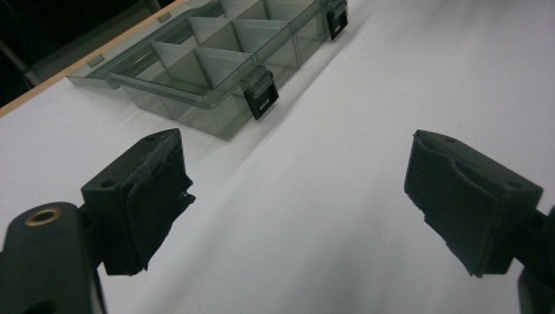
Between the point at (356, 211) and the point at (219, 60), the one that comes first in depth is the point at (356, 211).
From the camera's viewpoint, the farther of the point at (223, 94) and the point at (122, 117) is the point at (122, 117).
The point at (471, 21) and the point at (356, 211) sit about 21.0cm from each other.
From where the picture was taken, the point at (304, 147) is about 18.5cm away.
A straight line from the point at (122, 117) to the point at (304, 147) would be 18.5cm long.
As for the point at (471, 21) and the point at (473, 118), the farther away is the point at (471, 21).
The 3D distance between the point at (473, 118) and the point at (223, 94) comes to 15.3cm.
